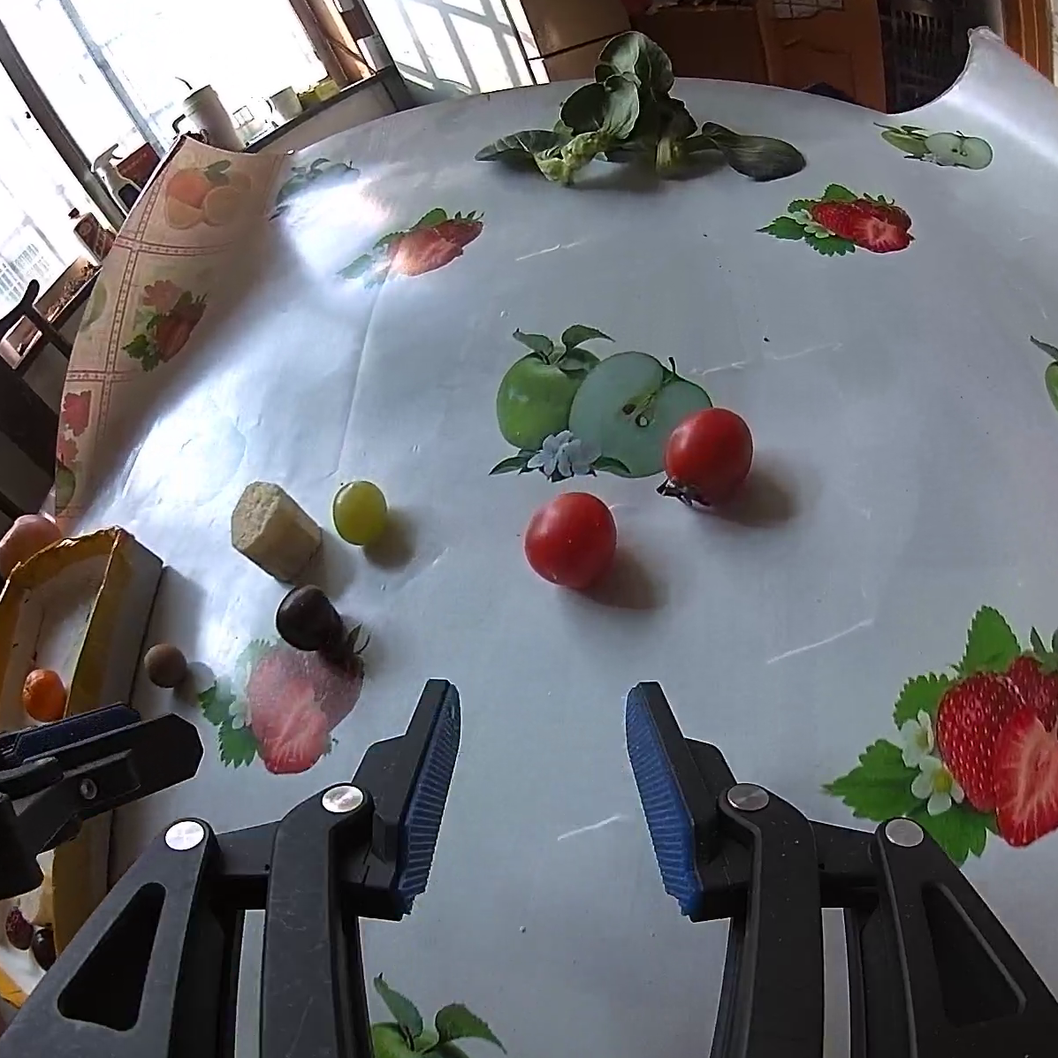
Prompt: If the arms must not cross, with one working from the image's left and the other from its right, which object goes to the left arm, the green grape at column 357, row 511 or the cherry tomato at column 711, row 447?
Response: The green grape.

Prompt: If a curtain were drawn across the photo starting from the right edge, would the green grape at column 357, row 511 be hidden before the centre is?
Response: No.

